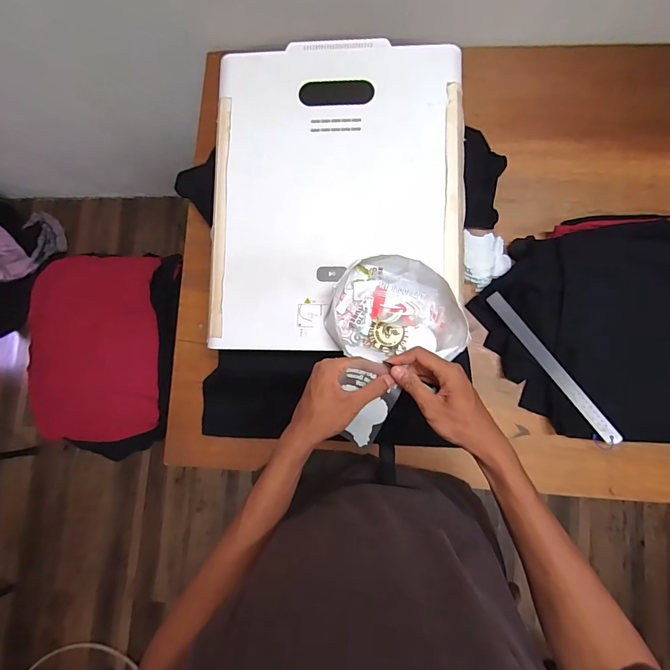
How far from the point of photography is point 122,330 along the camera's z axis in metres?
0.992

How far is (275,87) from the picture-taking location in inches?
25.05

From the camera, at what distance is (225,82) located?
0.652 m

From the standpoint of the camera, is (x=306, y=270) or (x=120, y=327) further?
(x=120, y=327)

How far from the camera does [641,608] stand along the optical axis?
1384 mm

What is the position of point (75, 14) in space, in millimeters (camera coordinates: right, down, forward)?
(-1023, -1264, 1501)

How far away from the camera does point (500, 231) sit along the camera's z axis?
751 mm

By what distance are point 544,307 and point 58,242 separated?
6.585 ft

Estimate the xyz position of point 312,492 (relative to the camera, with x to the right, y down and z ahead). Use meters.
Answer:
(-0.032, 0.225, 0.541)

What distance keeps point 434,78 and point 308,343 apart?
0.468 m

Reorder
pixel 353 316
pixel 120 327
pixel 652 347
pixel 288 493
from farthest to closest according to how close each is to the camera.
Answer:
pixel 120 327 → pixel 652 347 → pixel 353 316 → pixel 288 493

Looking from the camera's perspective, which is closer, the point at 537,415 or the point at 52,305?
the point at 537,415

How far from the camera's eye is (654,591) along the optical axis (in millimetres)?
1379

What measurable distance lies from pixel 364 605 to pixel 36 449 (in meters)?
1.839

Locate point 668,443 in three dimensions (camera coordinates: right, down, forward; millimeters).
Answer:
(602, 196, 687)

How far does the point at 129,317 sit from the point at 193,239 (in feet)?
1.096

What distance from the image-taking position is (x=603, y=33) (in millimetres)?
848

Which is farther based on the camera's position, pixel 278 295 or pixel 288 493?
pixel 278 295

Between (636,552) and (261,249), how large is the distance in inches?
68.18

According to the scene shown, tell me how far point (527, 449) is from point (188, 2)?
2108 millimetres

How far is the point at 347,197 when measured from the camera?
614 mm

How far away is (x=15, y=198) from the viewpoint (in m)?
1.791

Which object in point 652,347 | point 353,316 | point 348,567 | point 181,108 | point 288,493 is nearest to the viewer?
point 348,567
